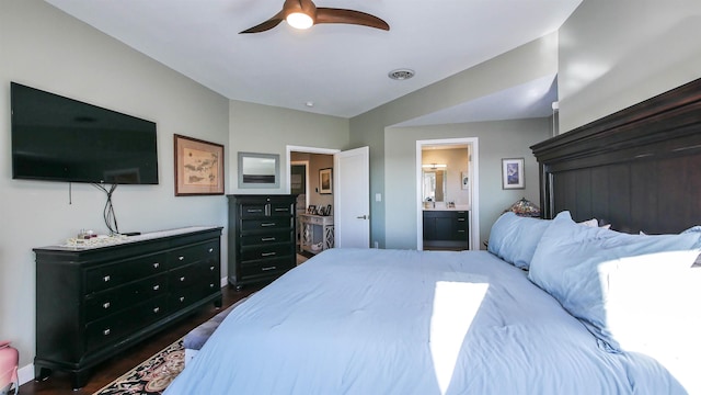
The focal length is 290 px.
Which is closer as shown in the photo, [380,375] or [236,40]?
[380,375]

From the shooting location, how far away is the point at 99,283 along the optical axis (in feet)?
6.57

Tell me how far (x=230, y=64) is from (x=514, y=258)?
3.12 m

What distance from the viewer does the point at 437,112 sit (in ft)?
11.8

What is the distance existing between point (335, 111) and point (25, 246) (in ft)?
12.3

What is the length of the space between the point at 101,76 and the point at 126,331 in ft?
6.73

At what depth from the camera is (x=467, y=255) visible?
7.47 ft

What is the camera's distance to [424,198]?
7551 millimetres

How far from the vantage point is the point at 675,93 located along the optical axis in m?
1.19

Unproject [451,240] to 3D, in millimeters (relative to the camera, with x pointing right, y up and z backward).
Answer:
(2320, -991, -6703)

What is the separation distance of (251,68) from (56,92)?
1.60m

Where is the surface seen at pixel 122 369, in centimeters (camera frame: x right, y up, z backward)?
(-162, -121, -207)

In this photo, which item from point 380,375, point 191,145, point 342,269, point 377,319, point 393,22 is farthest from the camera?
point 191,145

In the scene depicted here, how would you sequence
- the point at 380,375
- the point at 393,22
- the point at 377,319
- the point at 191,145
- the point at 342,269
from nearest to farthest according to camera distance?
the point at 380,375 → the point at 377,319 → the point at 342,269 → the point at 393,22 → the point at 191,145

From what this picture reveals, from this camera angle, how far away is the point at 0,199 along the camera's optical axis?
1812mm

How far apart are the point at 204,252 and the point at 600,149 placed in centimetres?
333

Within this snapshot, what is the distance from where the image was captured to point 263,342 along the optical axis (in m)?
1.06

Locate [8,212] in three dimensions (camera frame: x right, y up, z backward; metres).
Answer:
(-2.16, -0.09, -1.85)

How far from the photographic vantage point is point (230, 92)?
12.6 feet

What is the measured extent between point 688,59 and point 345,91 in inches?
120

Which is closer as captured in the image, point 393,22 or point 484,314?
point 484,314

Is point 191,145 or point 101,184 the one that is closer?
point 101,184

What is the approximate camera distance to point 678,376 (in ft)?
2.83
